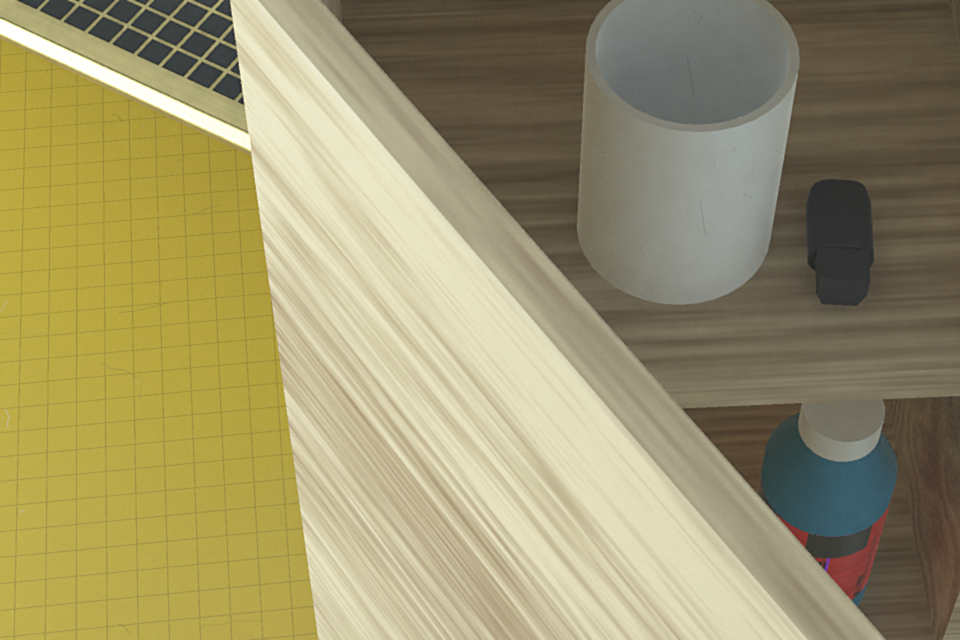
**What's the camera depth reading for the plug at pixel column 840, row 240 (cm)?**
Approximately 70.8 cm

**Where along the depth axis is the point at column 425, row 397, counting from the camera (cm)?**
Approximately 55.0 cm

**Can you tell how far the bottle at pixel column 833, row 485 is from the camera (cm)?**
Approximately 79.0 cm

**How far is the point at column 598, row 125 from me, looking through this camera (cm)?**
Approximately 66.7 cm

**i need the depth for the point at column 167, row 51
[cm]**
Approximately 133.4 cm

